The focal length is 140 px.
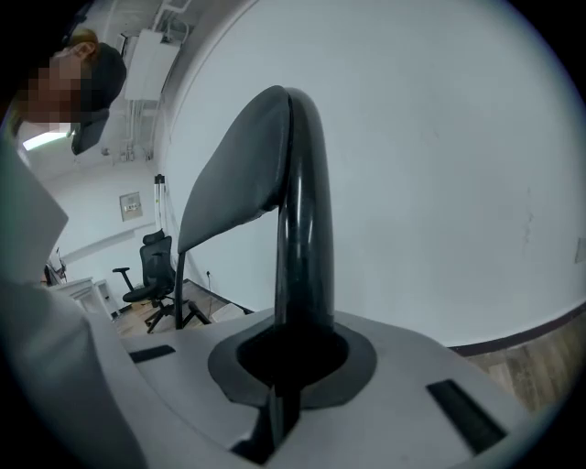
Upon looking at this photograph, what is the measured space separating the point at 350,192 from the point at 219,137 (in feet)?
2.365

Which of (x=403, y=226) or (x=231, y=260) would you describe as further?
(x=231, y=260)

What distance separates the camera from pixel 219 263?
99.0 cm

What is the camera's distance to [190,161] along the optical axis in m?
0.861

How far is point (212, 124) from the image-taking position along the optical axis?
593 millimetres

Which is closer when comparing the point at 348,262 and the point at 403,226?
the point at 403,226

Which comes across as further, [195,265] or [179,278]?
[195,265]

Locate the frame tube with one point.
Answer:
(302, 229)

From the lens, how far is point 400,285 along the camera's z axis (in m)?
0.338

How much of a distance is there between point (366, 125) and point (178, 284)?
0.596m

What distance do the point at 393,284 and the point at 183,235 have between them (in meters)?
0.555

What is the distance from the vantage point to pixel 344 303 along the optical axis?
1.528 feet

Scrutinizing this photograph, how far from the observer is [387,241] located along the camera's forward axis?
33.4cm

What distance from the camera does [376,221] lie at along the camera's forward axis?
337mm

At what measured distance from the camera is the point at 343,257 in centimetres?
41.9

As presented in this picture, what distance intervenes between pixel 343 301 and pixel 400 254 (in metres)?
0.264

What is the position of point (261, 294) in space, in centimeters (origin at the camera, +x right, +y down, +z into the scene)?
(-20.1, 34.7, 76.4)

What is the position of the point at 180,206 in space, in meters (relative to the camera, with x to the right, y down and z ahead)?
(-1.299, -0.327, 1.285)
